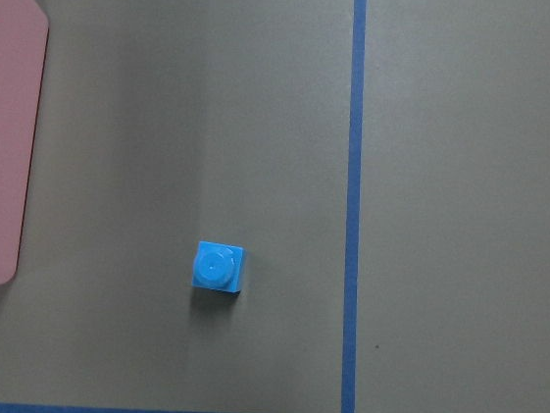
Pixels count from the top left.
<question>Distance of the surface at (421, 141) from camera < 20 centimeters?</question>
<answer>No.</answer>
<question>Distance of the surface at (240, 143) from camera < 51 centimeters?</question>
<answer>Yes.</answer>
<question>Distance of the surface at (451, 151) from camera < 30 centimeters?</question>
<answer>No.</answer>
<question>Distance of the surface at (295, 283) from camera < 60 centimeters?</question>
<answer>Yes.</answer>
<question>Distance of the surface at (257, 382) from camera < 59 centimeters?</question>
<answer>Yes.</answer>
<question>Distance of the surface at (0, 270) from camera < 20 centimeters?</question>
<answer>No.</answer>
